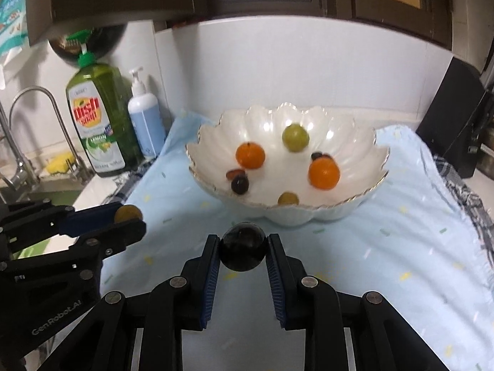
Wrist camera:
If I flick the white scalloped bowl at (375,178) sideways toward whichever left-or-right border of the image is closest, does it go right or left?
Right
For a person standing where the camera is and facing the same way, which hand, left or right, is nearer to the white scalloped bowl at (375,178)?
Right
